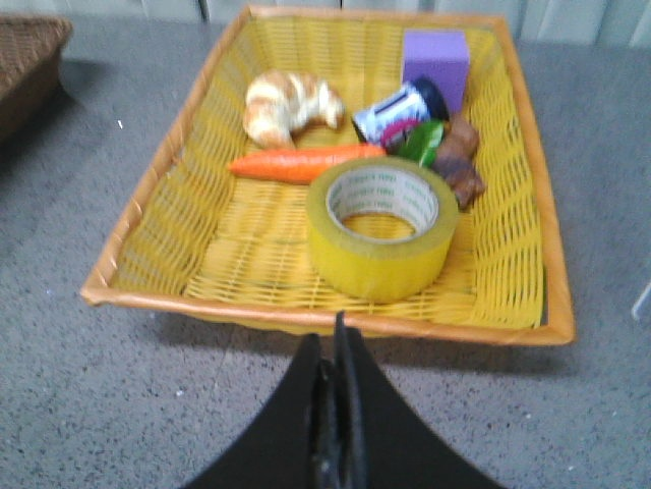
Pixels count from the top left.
Operator: Express the tape's location in a fingertip-centered frame whose axes match the camera (x right, y down, z forward). Units: cm.
Robot: [3.1, -0.7, 21.7]
Operator: Please report the offset of the carrot from the fingertips as a signed x, y, z triple in cm along the camera axes x right, y down, z forward.
Robot: [-3.7, -9.0, 31.7]
